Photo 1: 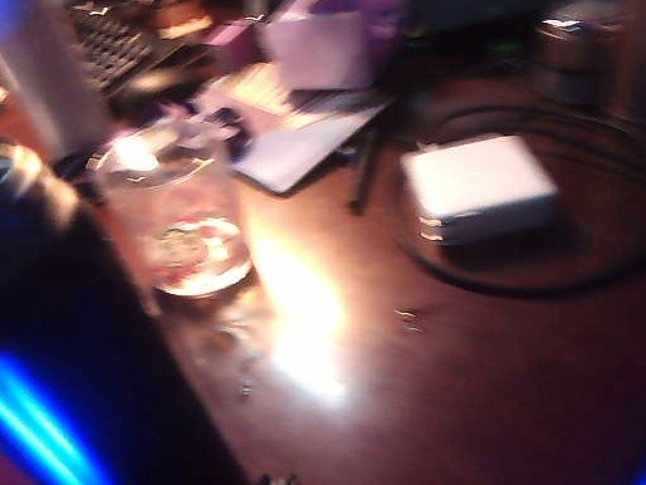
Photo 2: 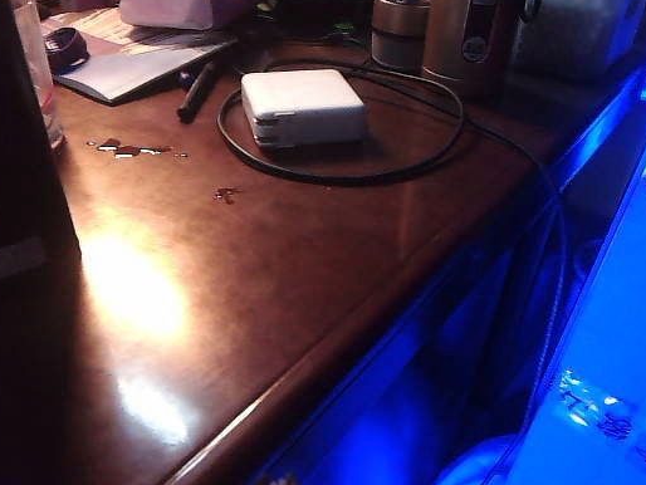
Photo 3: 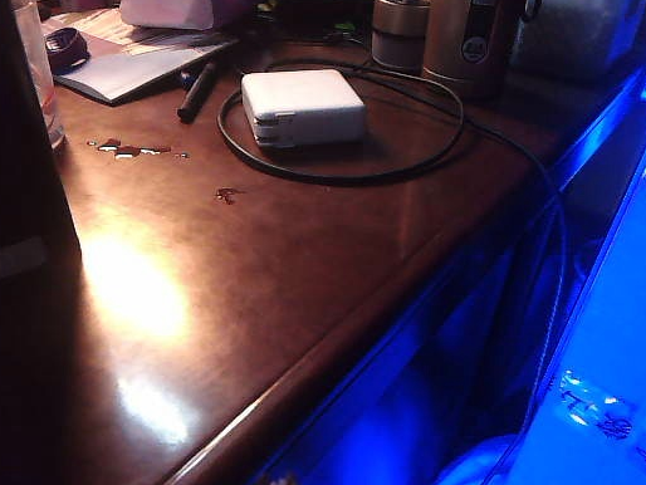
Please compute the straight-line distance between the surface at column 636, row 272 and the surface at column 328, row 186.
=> 20.0 cm
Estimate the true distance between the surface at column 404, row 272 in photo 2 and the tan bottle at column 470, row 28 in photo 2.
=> 25.5 cm
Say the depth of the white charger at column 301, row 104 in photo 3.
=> 39.9 cm
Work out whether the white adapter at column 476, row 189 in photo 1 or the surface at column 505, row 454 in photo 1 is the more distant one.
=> the white adapter at column 476, row 189 in photo 1
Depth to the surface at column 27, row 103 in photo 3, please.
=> 24.6 cm
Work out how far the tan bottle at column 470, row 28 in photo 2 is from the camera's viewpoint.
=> 46.1 cm
